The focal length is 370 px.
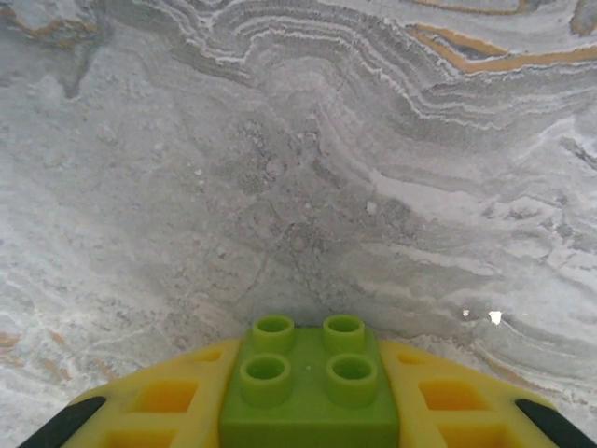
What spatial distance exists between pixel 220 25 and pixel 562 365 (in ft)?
0.385

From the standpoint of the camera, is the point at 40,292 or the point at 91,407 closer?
the point at 91,407

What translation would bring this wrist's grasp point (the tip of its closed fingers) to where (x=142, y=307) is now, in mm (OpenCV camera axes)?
(-43, -14, 0)

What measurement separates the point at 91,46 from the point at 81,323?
0.222 feet

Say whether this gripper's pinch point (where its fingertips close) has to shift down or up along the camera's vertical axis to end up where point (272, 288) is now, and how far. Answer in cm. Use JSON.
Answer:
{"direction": "up", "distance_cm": 1.9}

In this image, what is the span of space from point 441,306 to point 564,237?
0.108 feet

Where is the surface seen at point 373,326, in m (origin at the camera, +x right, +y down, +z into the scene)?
(0.018, 0.026, 0.093)

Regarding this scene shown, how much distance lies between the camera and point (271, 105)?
81 mm

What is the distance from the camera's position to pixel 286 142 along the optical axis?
0.272 ft

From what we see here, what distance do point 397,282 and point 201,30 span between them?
7.3cm

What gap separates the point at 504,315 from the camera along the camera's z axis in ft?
0.299

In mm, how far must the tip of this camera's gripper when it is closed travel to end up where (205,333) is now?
27

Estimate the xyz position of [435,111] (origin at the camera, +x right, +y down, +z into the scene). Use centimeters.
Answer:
(2.9, -2.5, 8.0)

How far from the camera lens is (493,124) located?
0.081 m

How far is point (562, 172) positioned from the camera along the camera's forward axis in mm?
83

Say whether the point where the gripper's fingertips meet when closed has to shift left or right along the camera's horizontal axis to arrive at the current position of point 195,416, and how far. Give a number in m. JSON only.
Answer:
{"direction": "left", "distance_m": 0.019}

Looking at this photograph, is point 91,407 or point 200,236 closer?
point 91,407

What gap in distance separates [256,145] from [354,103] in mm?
24

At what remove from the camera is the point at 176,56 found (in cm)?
7.9

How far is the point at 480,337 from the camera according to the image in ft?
0.304

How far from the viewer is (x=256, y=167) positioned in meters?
0.084

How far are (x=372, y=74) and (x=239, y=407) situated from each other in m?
0.072

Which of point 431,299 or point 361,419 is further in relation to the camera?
point 431,299

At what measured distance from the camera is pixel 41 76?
8.1 centimetres

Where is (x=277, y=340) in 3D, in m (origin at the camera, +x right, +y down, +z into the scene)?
(-0.006, 0.025, 0.080)
